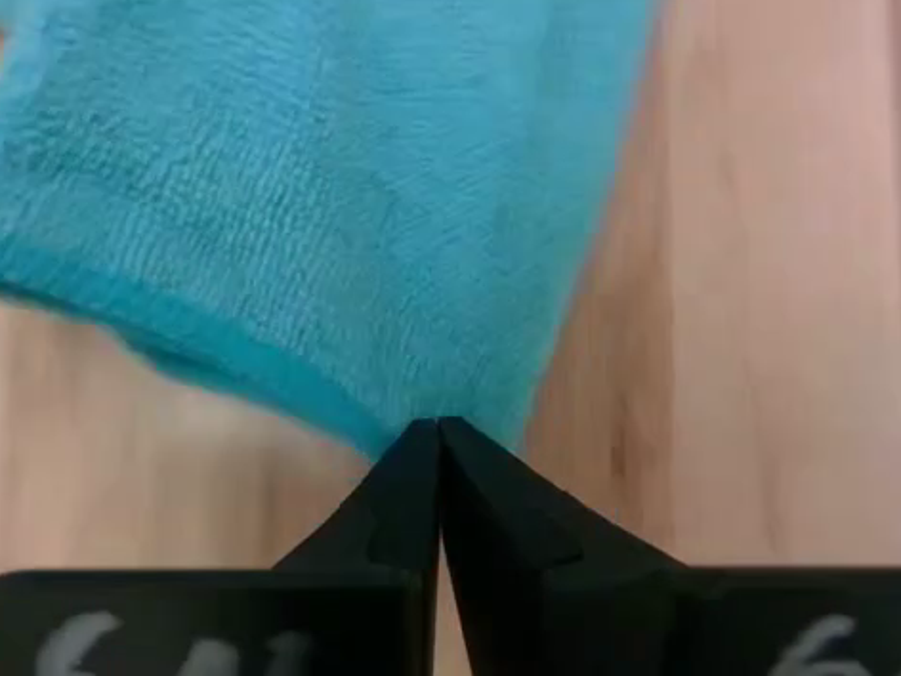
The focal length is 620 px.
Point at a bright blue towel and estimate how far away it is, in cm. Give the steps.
Pixel: (283, 178)
Opposite edges: (8, 42), (585, 249)
Size in the image = sqrt((585 - 8)^2 + (249 - 42)^2) = 613 px
Real size ≈ 10.6 cm
Depth = focal length * real size / size in the image = 620 * 10.6 / 613 = 10.7 cm
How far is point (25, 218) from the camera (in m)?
0.096
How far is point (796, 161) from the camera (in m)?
0.117
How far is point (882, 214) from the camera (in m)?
0.115
